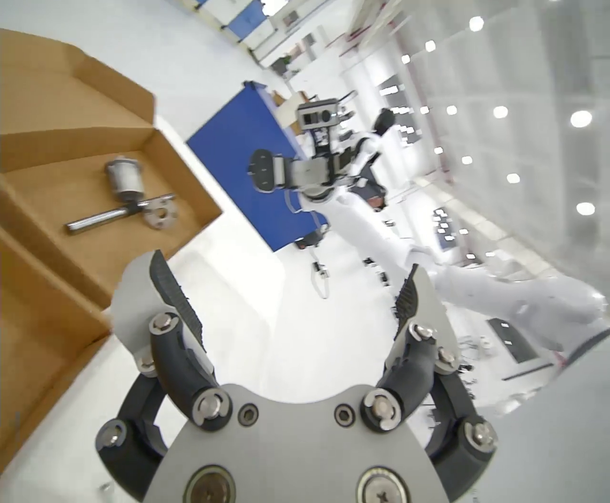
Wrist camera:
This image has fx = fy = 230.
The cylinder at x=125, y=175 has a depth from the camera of 1.2 feet.
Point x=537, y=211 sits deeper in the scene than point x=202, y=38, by 4.1 feet.
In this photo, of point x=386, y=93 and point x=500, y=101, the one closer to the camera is point x=500, y=101.
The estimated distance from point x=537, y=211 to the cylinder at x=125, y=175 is 22.2 feet.
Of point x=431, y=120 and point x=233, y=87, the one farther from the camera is point x=431, y=120.
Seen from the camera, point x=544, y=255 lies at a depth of 15.5 feet.
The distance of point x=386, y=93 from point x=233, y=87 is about 15.4 feet.
